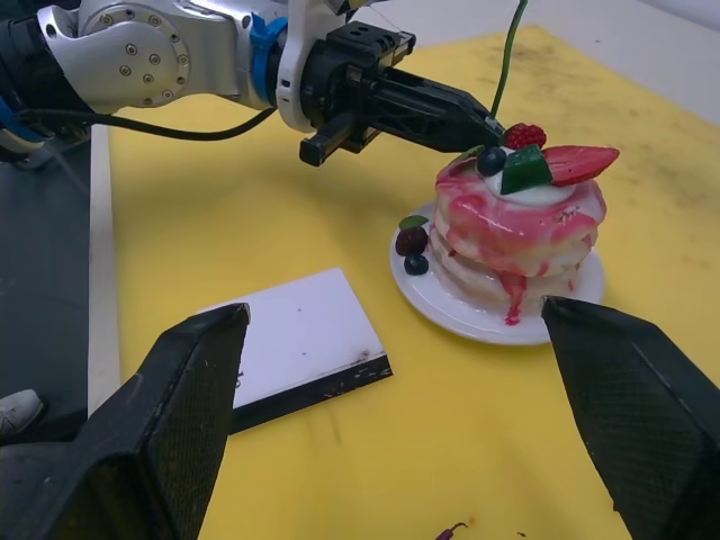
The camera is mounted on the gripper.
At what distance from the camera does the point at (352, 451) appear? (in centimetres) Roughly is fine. 20 centimetres.
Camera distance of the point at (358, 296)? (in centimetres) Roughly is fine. Approximately 26 centimetres.
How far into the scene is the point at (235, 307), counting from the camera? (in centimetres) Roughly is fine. The camera is 10 centimetres from the point at (235, 307).
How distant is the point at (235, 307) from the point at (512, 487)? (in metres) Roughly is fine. 0.16 metres or so.
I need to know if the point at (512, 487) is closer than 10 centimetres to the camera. no
